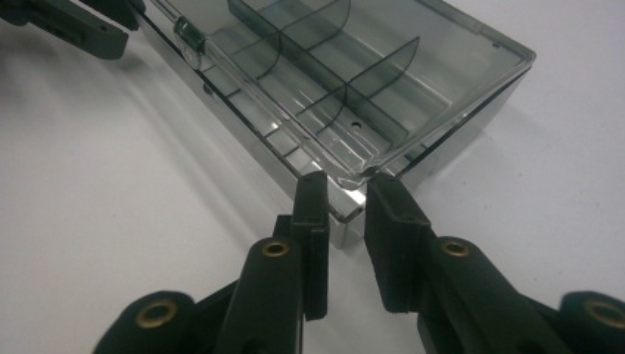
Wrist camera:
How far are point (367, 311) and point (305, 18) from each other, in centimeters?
17.6 cm

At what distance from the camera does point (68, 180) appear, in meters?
0.170 m

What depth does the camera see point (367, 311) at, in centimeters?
13.7 cm

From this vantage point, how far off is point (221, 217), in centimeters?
15.9 cm

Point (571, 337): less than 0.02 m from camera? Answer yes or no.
no

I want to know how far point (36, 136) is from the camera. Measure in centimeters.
18.5 cm

